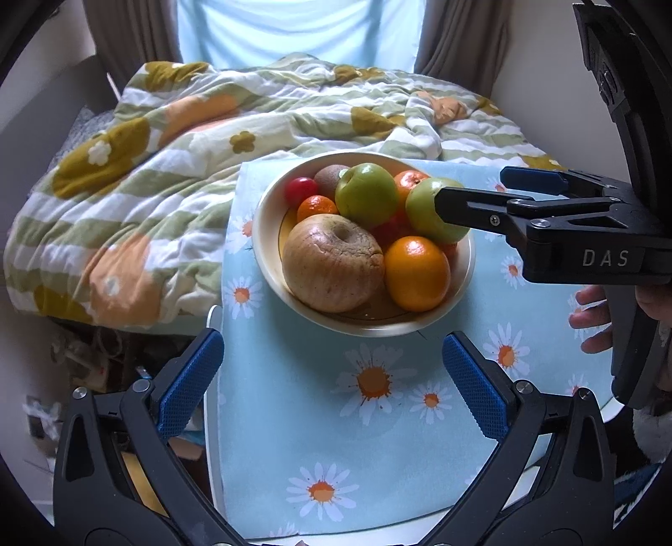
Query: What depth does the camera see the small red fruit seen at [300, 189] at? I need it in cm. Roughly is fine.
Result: approx. 23 centimeters
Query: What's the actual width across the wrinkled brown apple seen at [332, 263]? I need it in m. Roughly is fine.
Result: approx. 0.07 meters
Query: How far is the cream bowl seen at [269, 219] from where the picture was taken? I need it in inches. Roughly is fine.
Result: approx. 9 inches
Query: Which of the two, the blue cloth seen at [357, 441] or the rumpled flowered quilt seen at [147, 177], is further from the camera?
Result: the rumpled flowered quilt
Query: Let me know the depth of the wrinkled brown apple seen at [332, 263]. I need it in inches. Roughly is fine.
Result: approx. 6 inches
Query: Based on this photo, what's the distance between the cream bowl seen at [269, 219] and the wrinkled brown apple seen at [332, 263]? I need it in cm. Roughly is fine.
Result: approx. 10 centimeters
